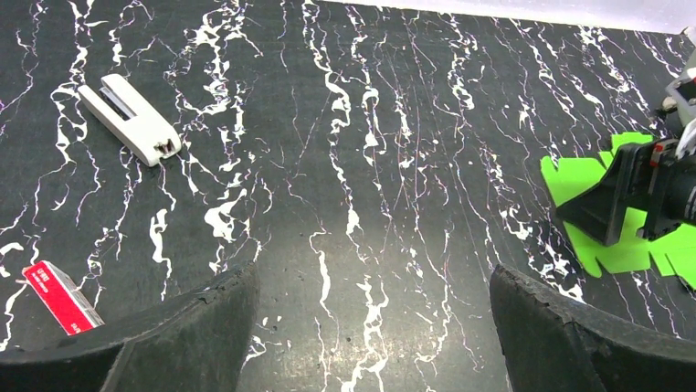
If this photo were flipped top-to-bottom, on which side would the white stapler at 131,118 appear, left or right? left
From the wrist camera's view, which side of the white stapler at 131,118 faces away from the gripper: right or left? left
